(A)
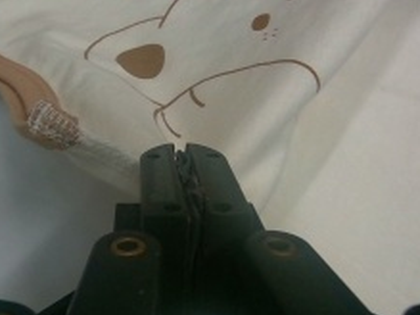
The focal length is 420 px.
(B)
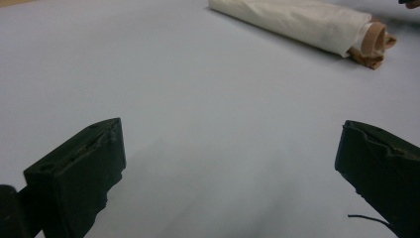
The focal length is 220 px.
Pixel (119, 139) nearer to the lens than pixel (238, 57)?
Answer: Yes.
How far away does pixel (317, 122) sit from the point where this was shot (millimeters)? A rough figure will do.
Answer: Roughly 180 mm.
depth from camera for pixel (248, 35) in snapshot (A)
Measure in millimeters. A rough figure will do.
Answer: Roughly 186 mm.
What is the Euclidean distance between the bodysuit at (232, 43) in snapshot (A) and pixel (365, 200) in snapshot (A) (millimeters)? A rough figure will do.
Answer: Roughly 84 mm.
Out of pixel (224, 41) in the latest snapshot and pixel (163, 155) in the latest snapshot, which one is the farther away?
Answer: Pixel (224, 41) in the latest snapshot.
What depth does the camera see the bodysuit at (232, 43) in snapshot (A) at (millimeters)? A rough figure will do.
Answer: Roughly 185 mm.
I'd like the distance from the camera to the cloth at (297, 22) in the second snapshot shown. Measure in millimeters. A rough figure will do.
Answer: Roughly 257 mm.
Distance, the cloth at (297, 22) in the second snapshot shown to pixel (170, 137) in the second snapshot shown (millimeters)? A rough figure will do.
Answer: Roughly 211 mm.
